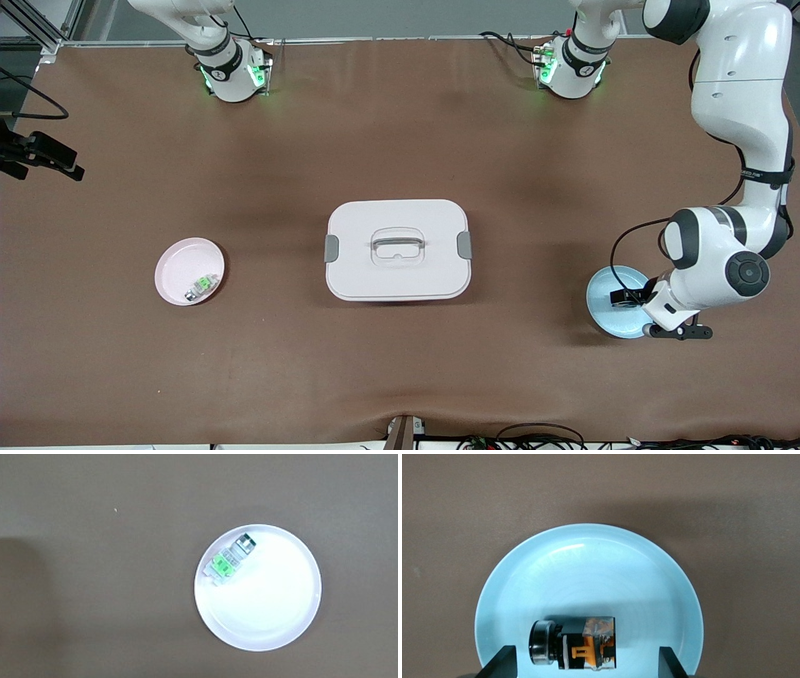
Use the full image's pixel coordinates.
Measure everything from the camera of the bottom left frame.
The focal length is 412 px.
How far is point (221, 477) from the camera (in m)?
0.599
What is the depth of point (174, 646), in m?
0.628
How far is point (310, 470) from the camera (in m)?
0.594
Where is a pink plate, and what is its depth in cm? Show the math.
Position in the image: (275, 612)
Endpoints: (194, 588), (321, 588)
Apparent span = 321 − 194 = 127 px
Actual span ≈ 18.6 cm
Depth = focal length × actual span ÷ apparent span = 412 × 18.6 ÷ 127 = 60.3 cm
